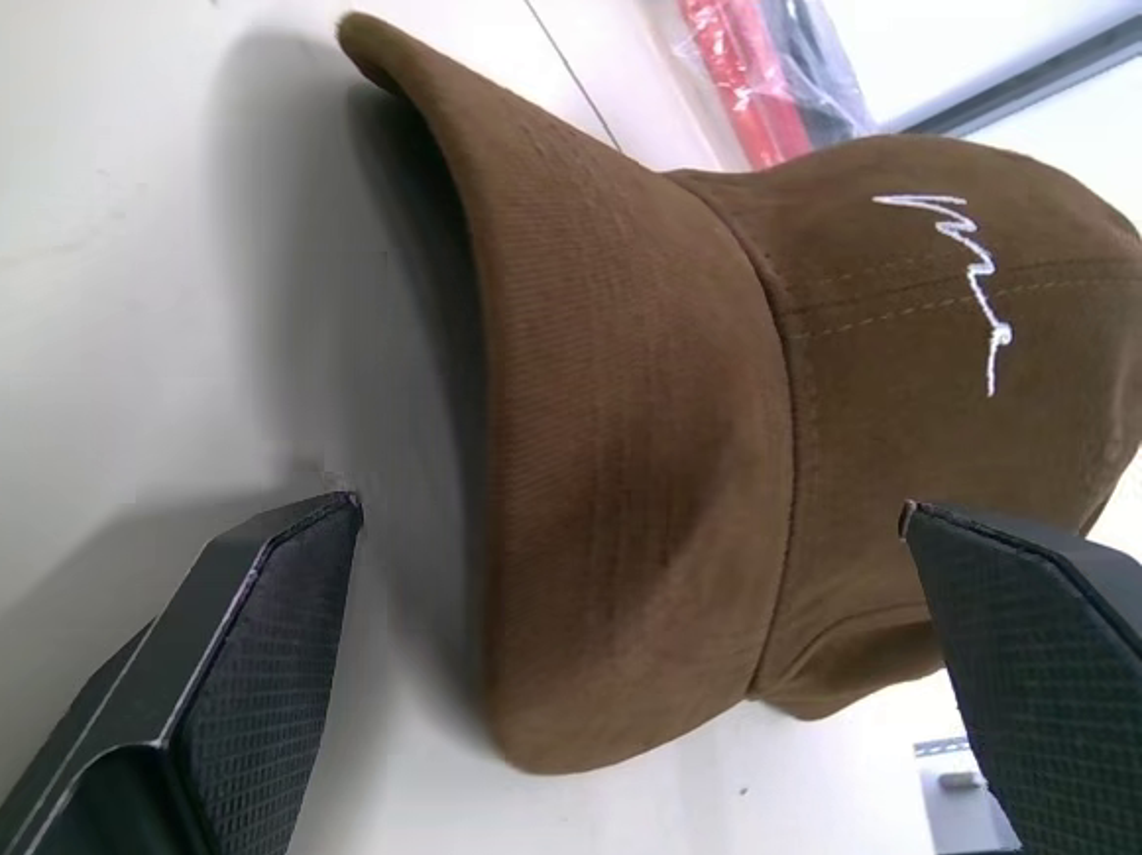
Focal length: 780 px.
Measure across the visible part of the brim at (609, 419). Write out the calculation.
Real size ≈ 11.4 cm
Edges: (541, 110), (679, 734)
Size in the image = √((679 − 541)² + (734 − 110)²) = 639 px
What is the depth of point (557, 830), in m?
0.122
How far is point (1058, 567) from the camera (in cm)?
7.3
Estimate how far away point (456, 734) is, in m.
0.108
